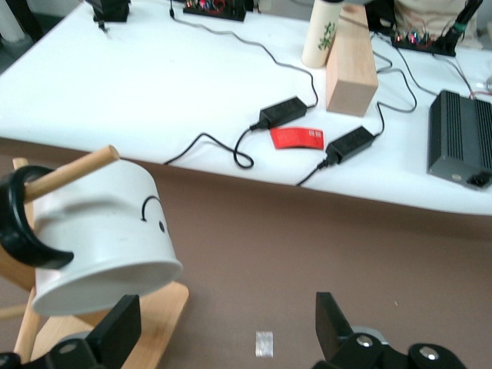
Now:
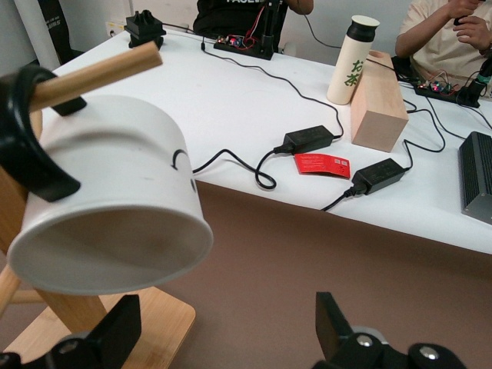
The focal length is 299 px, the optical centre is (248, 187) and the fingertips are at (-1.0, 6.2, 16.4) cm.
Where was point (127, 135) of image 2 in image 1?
[103, 202]
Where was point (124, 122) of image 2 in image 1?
[99, 190]
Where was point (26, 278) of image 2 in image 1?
[46, 313]
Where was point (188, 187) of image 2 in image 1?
[157, 233]
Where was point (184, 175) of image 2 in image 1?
[153, 224]
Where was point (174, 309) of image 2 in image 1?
[170, 290]
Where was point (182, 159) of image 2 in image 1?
[151, 206]
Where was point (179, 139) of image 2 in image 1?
[147, 187]
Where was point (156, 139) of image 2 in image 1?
[126, 198]
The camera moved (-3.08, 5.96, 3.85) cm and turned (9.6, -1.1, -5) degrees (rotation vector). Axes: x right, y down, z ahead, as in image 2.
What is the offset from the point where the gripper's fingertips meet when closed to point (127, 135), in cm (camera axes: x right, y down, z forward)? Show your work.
In image 1: (103, 202)
Lens distortion: small
With the camera's turn undone = (103, 202) rotated by (-9.6, 1.1, 5) degrees = (104, 240)
Shift in y = 240 - 135 = 105 px
Pixels from centre = 240 - 187 = 53 px
Depth = (focal length · move down - pixels from centre · move ahead) / shift = (299 · 5.96 - 53 · 3.85) / 105 = (1782.04 - 204.05) / 105 = 1577.99 / 105 = 15.0 cm
Right of the camera = (x - centre x) · depth / focal length = (127 - 248) · 15.0 / 299 = -6.1 cm
Down from the camera = (y - centre y) · depth / focal length = (135 - 187) · 15.0 / 299 = -2.6 cm
Offset = (right, down, depth) - fingertips = (-6.1, -2.6, 15.0) - (-1.0, 6.2, 16.4) = (-5.1, -8.8, -1.4) cm
Between the fingers? no
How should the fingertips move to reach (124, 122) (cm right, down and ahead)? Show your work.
In image 1: (99, 190)
Lens distortion: small
With the camera's turn undone = (99, 190) rotated by (-9.6, 1.1, 5) degrees = (102, 227)
Shift in y = 227 - 122 = 105 px
Pixels from centre = 227 - 187 = 40 px
Depth = (focal length · move down - pixels from centre · move ahead) / shift = (299 · 5.96 - 40 · 3.85) / 105 = (1782.04 - 154) / 105 = 1628.04 / 105 = 15.5 cm
Right of the camera = (x - centre x) · depth / focal length = (124 - 248) · 15.5 / 299 = -6.4 cm
Down from the camera = (y - centre y) · depth / focal length = (122 - 187) · 15.5 / 299 = -3.4 cm
Offset = (right, down, depth) - fingertips = (-6.4, -3.4, 15.5) - (-1.0, 6.2, 16.4) = (-5.4, -9.6, -0.9) cm
Between the fingers? no
